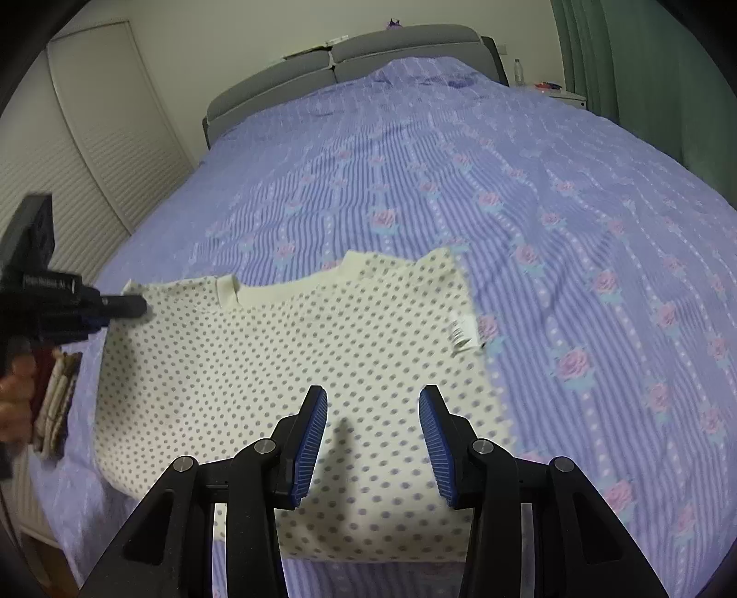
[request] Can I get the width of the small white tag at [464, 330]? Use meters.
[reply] about 0.016 meters
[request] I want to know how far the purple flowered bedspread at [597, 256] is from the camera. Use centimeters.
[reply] about 16.1 centimeters
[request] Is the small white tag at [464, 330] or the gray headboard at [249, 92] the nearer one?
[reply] the small white tag
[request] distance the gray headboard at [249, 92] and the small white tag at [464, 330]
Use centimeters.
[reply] about 186.3 centimeters
